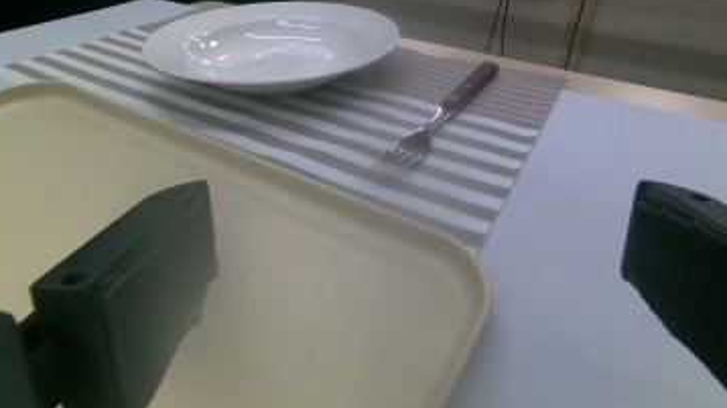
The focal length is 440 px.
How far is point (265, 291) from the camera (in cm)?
18.8
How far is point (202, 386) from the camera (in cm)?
15.3
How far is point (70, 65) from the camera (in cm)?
40.3
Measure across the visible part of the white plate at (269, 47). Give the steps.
Real size ≈ 19.8 cm
Edges: (145, 47), (392, 47)
Apparent size = 392 − 145 = 247 px
